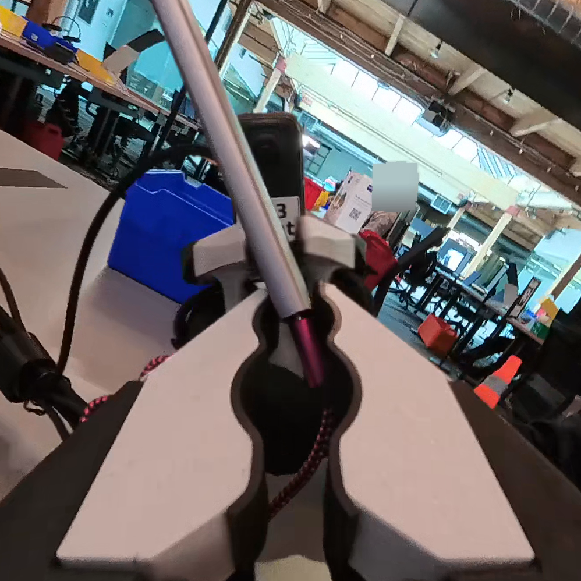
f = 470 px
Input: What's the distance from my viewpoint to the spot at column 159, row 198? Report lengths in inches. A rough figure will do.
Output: around 19in
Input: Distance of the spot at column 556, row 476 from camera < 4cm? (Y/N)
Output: N
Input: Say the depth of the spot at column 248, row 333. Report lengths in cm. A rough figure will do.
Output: around 11cm
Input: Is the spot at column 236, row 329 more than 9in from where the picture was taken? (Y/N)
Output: N
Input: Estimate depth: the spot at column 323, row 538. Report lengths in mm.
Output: around 279mm
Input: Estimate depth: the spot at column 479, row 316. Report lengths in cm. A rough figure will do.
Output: around 465cm
